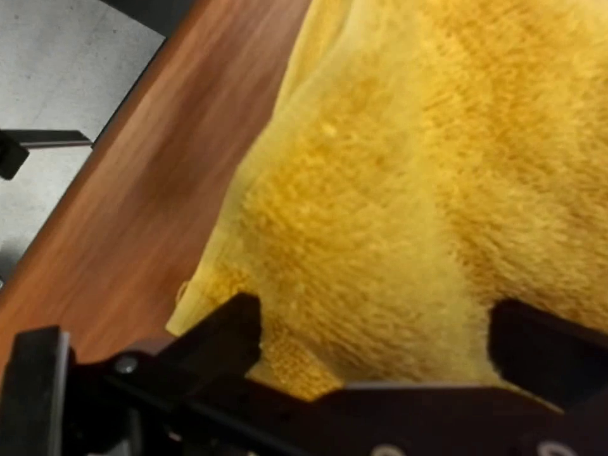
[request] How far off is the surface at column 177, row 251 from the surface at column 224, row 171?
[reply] Roughly 0.031 m.
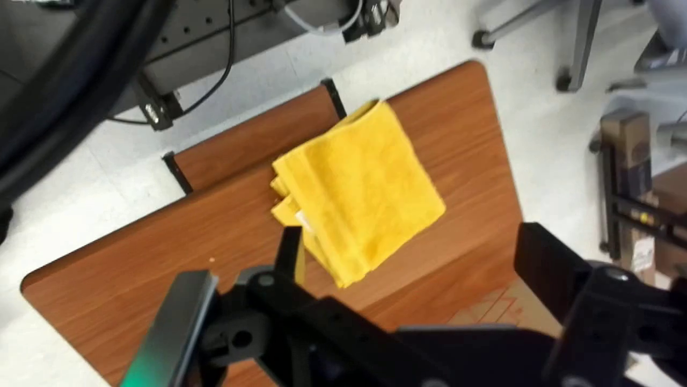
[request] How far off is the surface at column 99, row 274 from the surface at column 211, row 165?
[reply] Roughly 0.662 m.
